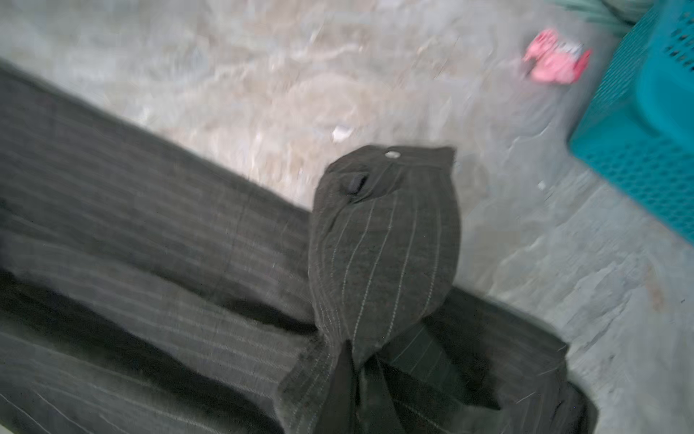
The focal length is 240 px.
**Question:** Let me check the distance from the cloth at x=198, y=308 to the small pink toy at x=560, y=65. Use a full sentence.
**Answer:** The actual distance between the cloth at x=198, y=308 and the small pink toy at x=560, y=65 is close to 0.453 metres.

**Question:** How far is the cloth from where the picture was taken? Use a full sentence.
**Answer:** The depth of the cloth is 0.227 metres.

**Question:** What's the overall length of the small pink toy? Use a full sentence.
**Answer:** Physically, the small pink toy is about 0.066 metres in length.

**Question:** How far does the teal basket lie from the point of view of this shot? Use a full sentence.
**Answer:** The camera depth at the teal basket is 0.226 metres.

